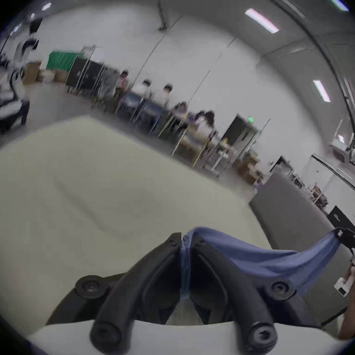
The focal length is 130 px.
How much distance separates the camera from the spot at pixel (111, 260)? (Unit: millimeters) Return JSON. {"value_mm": 337}
What depth would a depth sensor at the camera report for the spot at pixel (107, 170)? (Unit: millimeters) Return JSON. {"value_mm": 664}
Out of the spot at pixel (251, 210) and the spot at pixel (101, 165), which is closer in? Return JSON. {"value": "spot at pixel (101, 165)"}
Give the 3D distance separating the spot at pixel (101, 165) and the spot at pixel (190, 188). (Unit: millimeters) Return JSON. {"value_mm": 639}
I need to know which of the spot at pixel (190, 188) and the spot at pixel (224, 128) is farther from the camera. Return JSON. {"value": "spot at pixel (224, 128)"}
How far from the camera would you say the spot at pixel (268, 215) is? (Unit: millimeters) Return JSON. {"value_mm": 1030}
